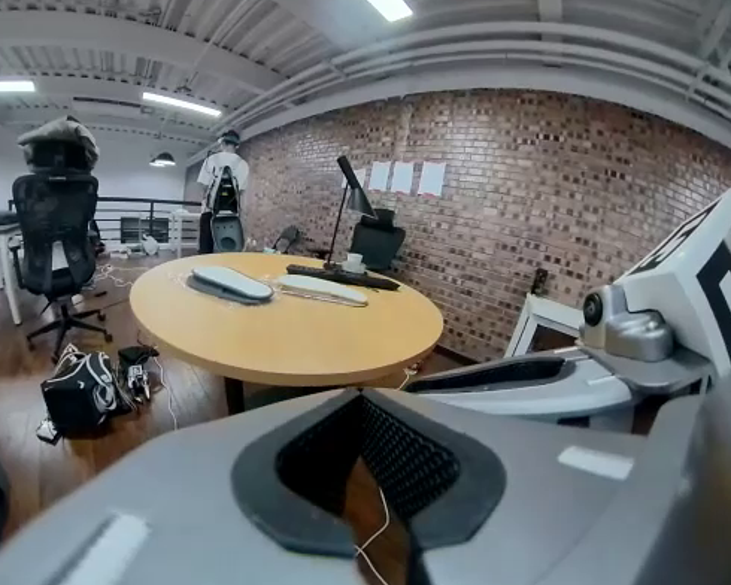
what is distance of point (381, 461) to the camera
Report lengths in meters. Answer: I'd say 0.089 m.
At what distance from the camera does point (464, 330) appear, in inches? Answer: The depth is 73.3 in.
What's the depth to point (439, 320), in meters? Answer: It's about 0.663 m away.
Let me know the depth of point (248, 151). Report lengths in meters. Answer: Estimated at 3.559 m.
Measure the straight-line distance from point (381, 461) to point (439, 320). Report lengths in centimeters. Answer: It comes to 61.3 cm.
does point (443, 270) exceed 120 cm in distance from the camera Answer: Yes
